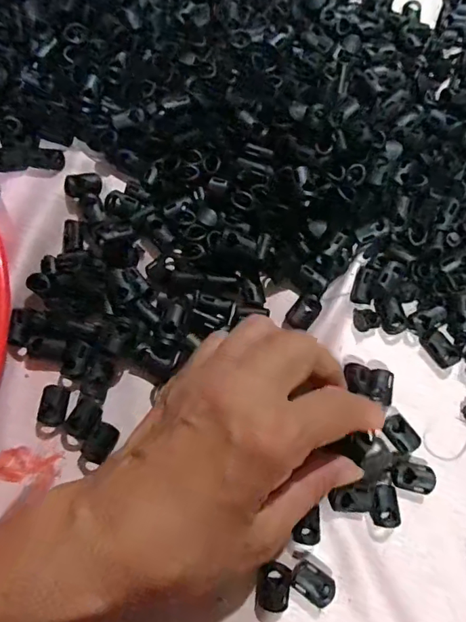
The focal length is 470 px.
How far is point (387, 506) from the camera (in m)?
0.237
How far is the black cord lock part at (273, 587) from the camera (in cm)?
22.8
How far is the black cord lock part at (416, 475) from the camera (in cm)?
24.6
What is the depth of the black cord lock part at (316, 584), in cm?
22.7
